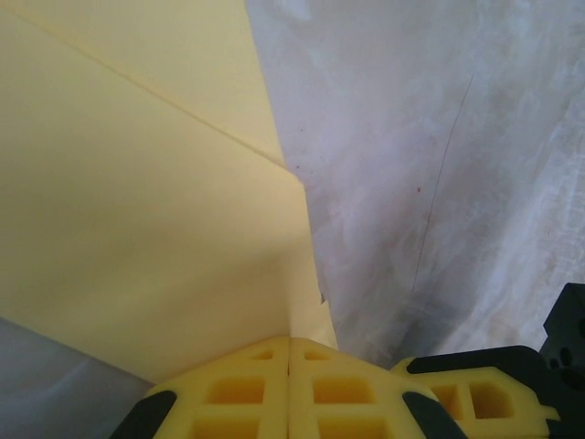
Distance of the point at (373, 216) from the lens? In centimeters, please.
10.7 cm

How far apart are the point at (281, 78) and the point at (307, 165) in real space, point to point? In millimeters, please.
21 mm

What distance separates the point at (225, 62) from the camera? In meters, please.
0.067 m

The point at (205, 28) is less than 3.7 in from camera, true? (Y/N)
Y

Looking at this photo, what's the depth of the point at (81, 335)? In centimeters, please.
6.1 cm

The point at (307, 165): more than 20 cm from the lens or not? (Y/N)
N

